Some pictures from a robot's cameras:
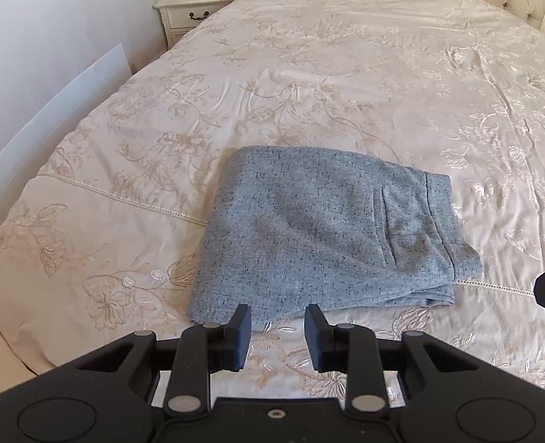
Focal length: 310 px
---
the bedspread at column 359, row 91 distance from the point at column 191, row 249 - 43 centimeters.
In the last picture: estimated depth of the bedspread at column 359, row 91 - 55 centimeters.
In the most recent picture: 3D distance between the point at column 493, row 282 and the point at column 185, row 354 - 40 centimeters.
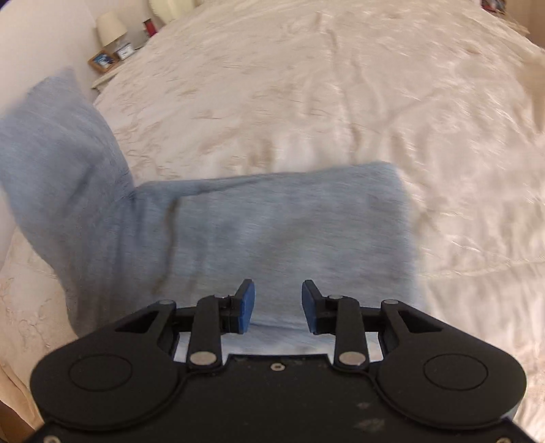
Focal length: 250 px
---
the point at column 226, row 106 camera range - 39 centimeters.
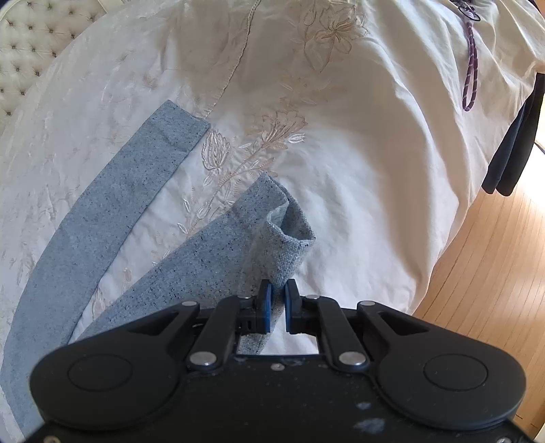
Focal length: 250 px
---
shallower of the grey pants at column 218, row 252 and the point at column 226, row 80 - The grey pants at column 218, row 252.
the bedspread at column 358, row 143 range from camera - 23 centimeters.
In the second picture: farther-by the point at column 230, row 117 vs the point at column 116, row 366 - 33 centimeters.
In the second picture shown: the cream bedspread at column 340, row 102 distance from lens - 33 centimeters.
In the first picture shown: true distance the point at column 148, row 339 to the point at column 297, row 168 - 33 centimeters.
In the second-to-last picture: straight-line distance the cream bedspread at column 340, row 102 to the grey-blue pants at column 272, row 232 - 22 centimeters.
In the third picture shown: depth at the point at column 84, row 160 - 37 centimeters.
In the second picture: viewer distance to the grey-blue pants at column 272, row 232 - 26 centimeters.
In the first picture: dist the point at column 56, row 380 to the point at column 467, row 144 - 60 centimeters.
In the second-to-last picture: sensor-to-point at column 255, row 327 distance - 22 centimeters.
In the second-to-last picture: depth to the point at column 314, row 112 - 33 centimeters.
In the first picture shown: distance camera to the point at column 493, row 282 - 33 centimeters.
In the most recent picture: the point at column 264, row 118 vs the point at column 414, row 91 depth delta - 8 centimeters.
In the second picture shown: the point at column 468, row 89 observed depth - 30 centimeters.
